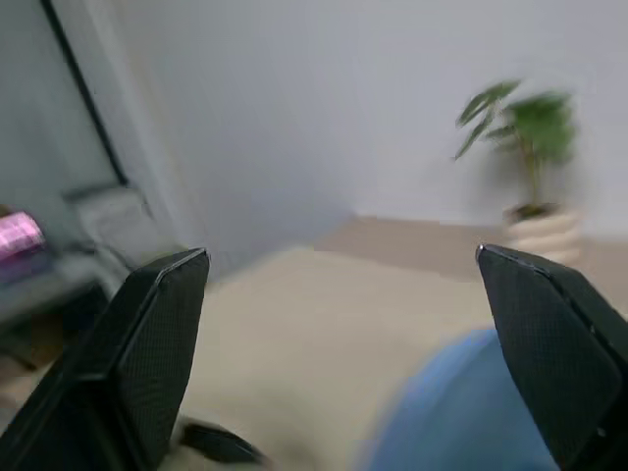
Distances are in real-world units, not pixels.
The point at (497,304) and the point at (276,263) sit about 30 inches from each other.
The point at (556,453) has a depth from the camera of 3 inches.
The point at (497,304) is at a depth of 4 inches.
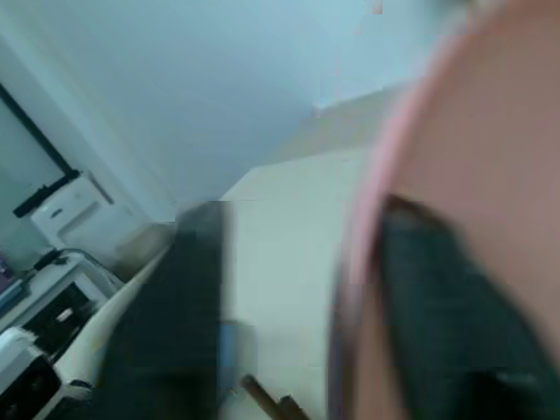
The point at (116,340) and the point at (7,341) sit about 10 inches from each other.
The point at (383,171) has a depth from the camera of 4 inches.
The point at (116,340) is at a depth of 3 inches.
